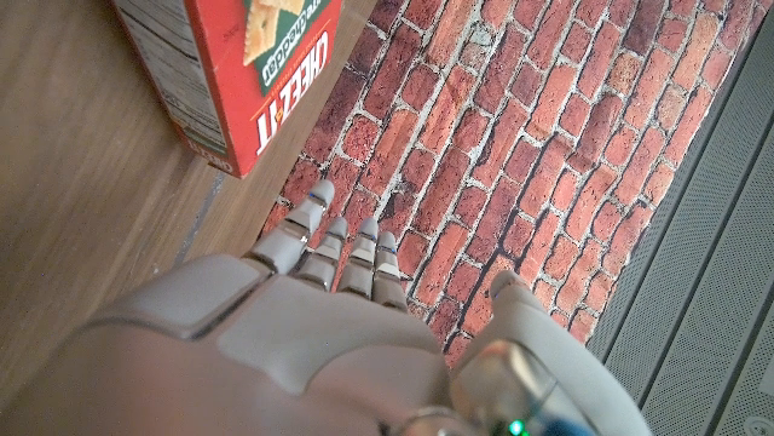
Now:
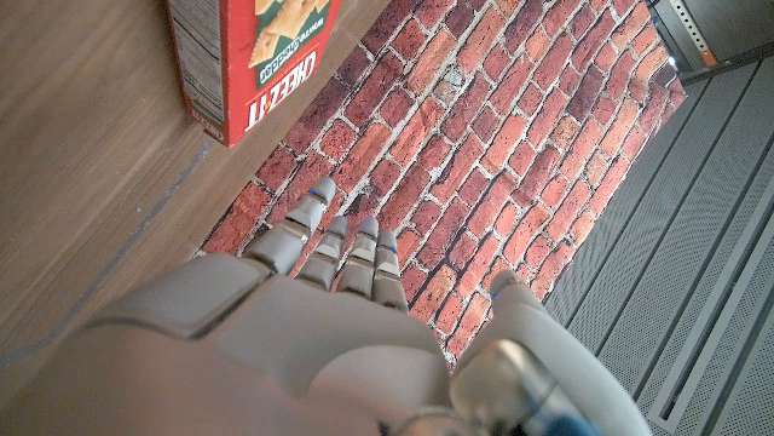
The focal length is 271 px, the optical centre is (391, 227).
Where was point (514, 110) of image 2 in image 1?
[558, 60]
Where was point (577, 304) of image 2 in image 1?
[645, 267]
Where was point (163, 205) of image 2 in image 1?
[185, 255]
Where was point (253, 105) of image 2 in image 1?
[261, 119]
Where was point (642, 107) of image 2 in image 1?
[723, 19]
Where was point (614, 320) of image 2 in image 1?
[697, 279]
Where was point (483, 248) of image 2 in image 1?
[541, 229]
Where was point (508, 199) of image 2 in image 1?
[564, 166]
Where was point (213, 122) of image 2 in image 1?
[216, 152]
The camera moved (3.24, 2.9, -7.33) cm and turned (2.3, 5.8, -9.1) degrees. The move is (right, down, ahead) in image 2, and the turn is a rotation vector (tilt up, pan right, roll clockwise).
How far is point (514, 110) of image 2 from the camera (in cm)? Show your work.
In image 1: (558, 60)
Lens distortion: small, but non-square pixels can throw off triangulation
Depth by eye: about 78.6 cm
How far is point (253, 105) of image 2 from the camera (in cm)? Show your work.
In image 1: (261, 119)
Lens distortion: small, but non-square pixels can throw off triangulation
Depth by eye: about 27.0 cm
